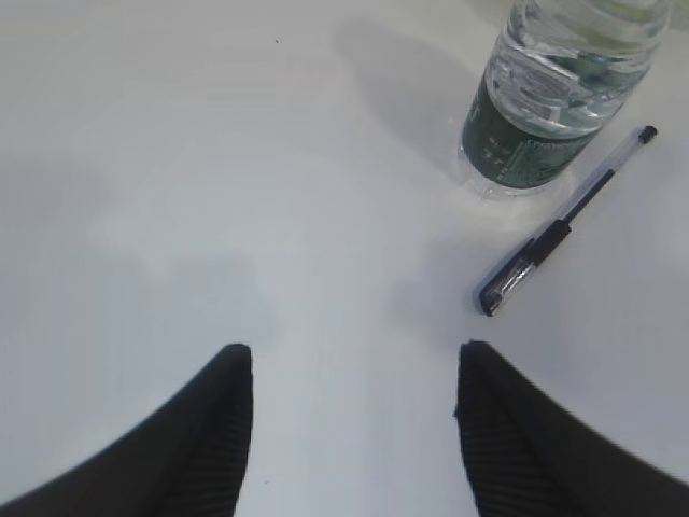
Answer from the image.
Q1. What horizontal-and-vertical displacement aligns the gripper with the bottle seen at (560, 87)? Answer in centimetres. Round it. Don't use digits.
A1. right: eight centimetres; up: five centimetres

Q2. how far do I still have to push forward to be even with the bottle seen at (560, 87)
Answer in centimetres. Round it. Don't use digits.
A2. eleven centimetres

